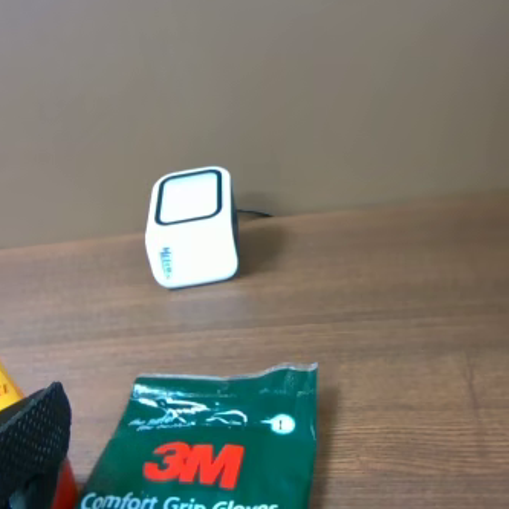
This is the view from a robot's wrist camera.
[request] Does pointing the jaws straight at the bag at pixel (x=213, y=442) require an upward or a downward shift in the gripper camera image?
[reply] Down.
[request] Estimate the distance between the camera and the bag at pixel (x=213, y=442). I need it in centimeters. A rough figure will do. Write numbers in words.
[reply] Thirty-one centimetres.
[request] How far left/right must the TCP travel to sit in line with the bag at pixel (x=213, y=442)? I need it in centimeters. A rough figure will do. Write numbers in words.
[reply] Left by six centimetres.
